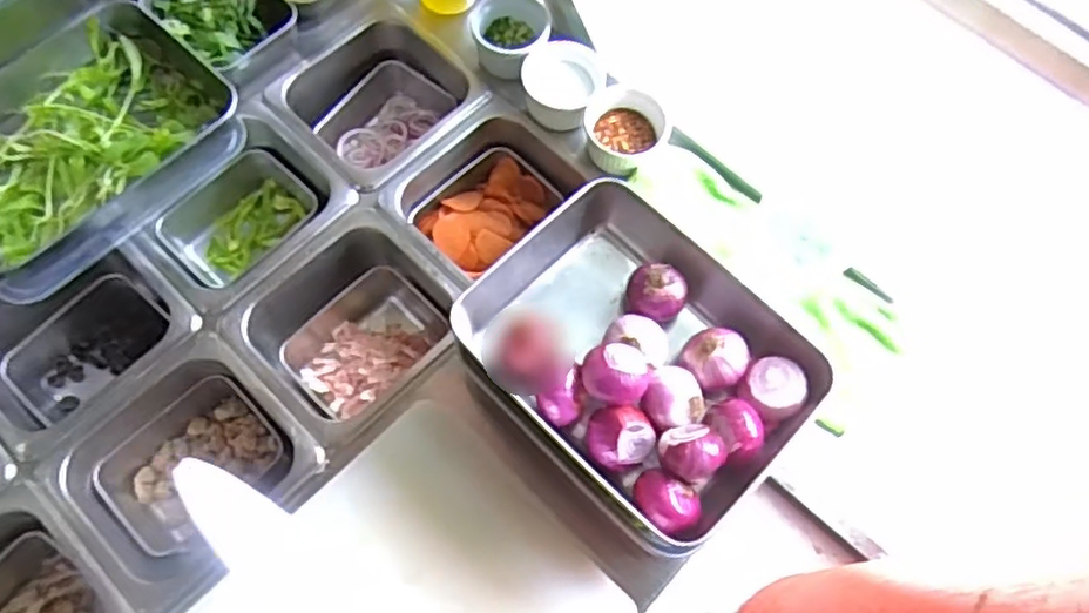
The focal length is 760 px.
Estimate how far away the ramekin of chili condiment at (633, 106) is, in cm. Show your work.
Edge pixels: (625, 84), (625, 176)
Physical size: about 8.9 cm
Size in the image = 176 - 84 = 92 px
Distance = focal length * physical size / size in the image = 760 * 8.9 / 92 = 73.5 cm
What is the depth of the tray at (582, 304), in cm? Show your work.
Edge pixels: (513, 247), (764, 479)
Physical size: about 27.4 cm
Size in the image = sqrt((764 - 513)^2 + (479 - 247)^2) = 342 px
Distance = focal length * physical size / size in the image = 760 * 27.4 / 342 = 60.9 cm
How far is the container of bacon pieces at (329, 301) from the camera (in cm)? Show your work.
Edge pixels: (271, 389), (416, 262)
Physical size: about 18.0 cm
Size in the image = sqrt((416 - 271)^2 + (389 - 262)^2) = 193 px
Distance = focal length * physical size / size in the image = 760 * 18.0 / 193 = 70.9 cm
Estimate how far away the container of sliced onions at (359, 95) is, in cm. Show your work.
Edge pixels: (310, 148), (441, 43)
Physical size: about 17.6 cm
Size in the image = sqrt((441 - 310)^2 + (148 - 43)^2) = 168 px
Distance = focal length * physical size / size in the image = 760 * 17.6 / 168 = 79.6 cm
